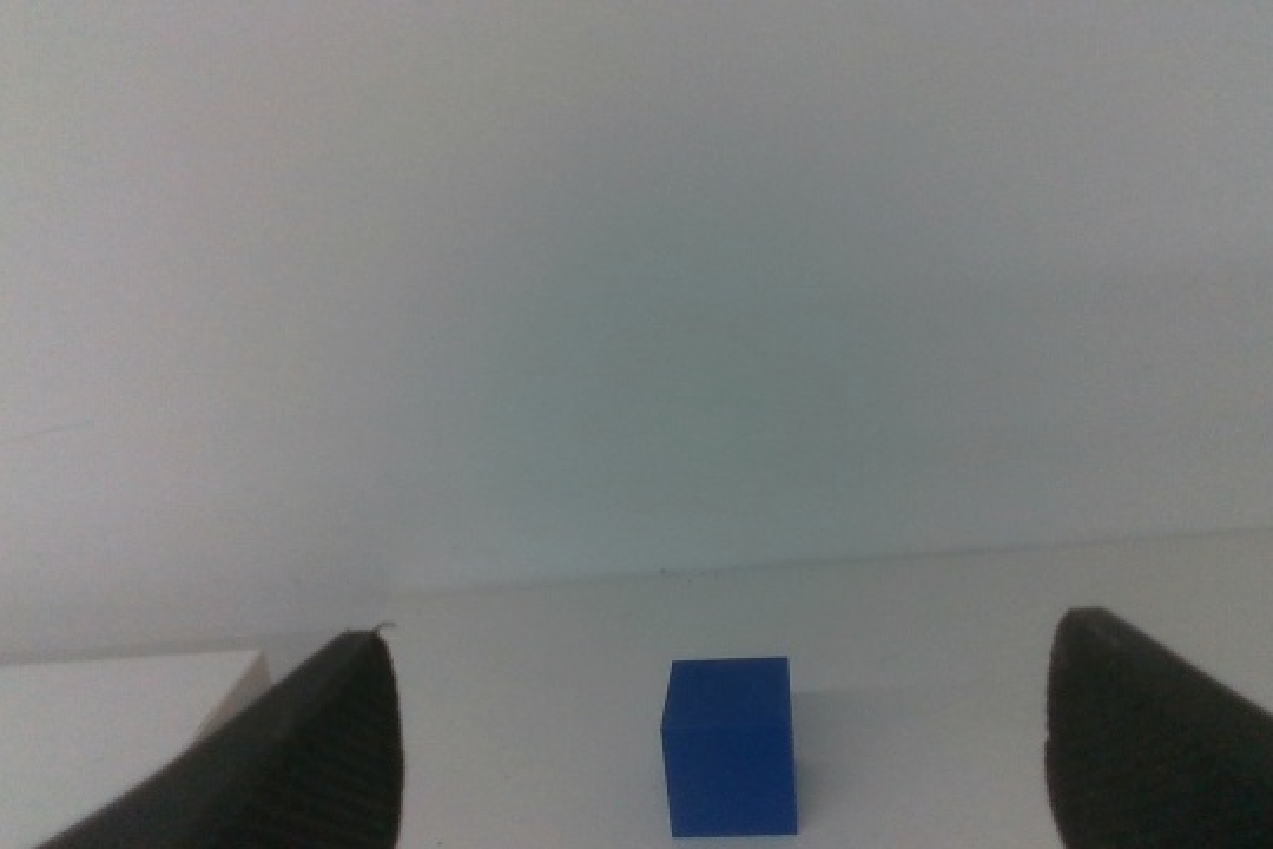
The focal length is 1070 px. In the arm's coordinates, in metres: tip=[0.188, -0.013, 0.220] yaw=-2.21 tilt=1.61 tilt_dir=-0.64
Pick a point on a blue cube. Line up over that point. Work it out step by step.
Blue cube: at (727, 744)
Spot straight below the gripper: below the image
Offset right in the image ≈ 0.004 m
Offset up in the image ≈ 0.249 m
Image right, in the arm's axes = (cos(yaw), sin(yaw)) = (cos(-2.21), sin(-2.21)) = (-0.597, -0.803)
Image up, in the arm's axes = (-sin(yaw), cos(yaw)) = (0.803, -0.597)
Move = offset right * image right + offset up * image up = 0.004 * (-0.597, -0.803) + 0.249 * (0.803, -0.597) = (0.198, -0.152) m
New position = tip + move = (0.188, -0.013) + (0.198, -0.152) = (0.386, -0.165) m
Length of the move = sqrt(0.198^2 + (-0.152)^2) = 0.250 m
Lined up before moving (within 0.02 m)? 0.250 >= 0.02, so no
